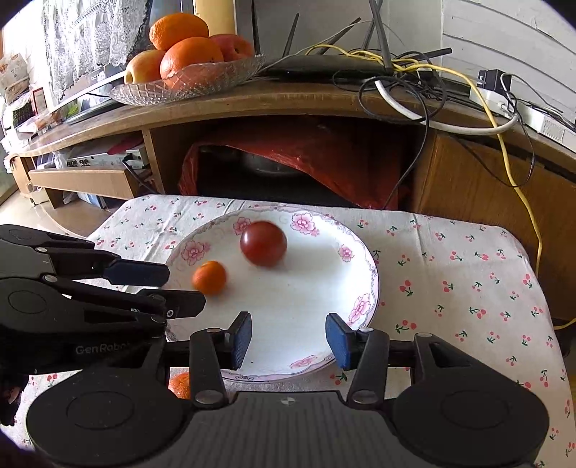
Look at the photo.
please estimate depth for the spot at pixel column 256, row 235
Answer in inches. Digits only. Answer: 8.9
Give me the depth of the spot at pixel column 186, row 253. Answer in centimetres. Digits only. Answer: 23.2
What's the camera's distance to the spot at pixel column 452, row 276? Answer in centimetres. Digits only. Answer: 22.5
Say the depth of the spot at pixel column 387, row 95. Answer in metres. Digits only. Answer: 0.217
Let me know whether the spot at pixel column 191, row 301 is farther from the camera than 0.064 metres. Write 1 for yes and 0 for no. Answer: 1
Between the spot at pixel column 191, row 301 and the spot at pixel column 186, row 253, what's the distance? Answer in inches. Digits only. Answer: 3.4
